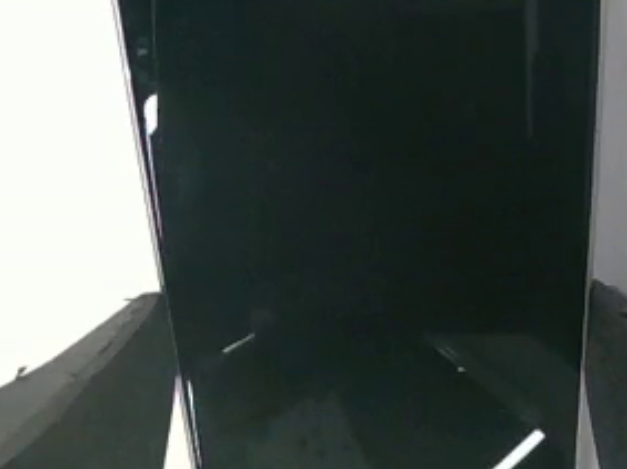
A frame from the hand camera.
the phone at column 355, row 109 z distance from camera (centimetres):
13
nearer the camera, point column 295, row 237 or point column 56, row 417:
point column 56, row 417
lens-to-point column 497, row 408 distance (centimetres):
15
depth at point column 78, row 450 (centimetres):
10
